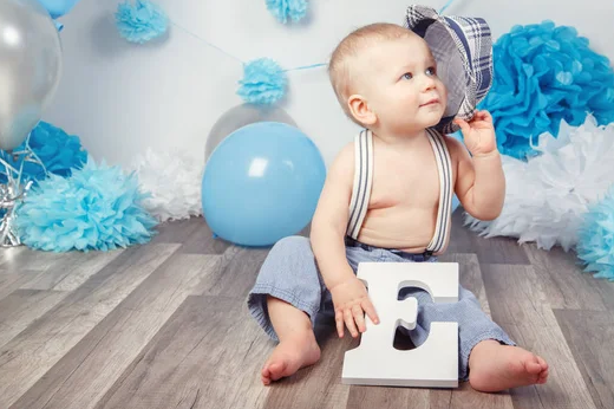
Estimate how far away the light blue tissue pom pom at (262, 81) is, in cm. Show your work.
Edges: (238, 82), (288, 82)
Actual span ≈ 15.6 cm
Span in pixels = 288 − 238 = 50 px
Focal length ≈ 800 px
Distance = focal length × actual span / span in pixels = 800 × 15.6 / 50 = 249.6 cm
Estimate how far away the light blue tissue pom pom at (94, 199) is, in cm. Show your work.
Edges: (14, 226), (155, 220)
Actual span ≈ 37.4 cm
Span in pixels = √((155 − 14)² + (226 − 220)²) = 141 px
Distance = focal length × actual span / span in pixels = 800 × 37.4 / 141 = 212.2 cm
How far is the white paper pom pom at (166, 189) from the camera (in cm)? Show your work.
Edges: (167, 149), (167, 220)
Actual span ≈ 21.8 cm
Span in pixels = 220 − 149 = 71 px
Distance = focal length × actual span / span in pixels = 800 × 21.8 / 71 = 245.6 cm
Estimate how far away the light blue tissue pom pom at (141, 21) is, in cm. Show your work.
Edges: (115, 20), (168, 21)
Actual span ≈ 16.9 cm
Span in pixels = √((168 − 115)² + (21 − 20)²) = 53 px
Distance = focal length × actual span / span in pixels = 800 × 16.9 / 53 = 255.1 cm
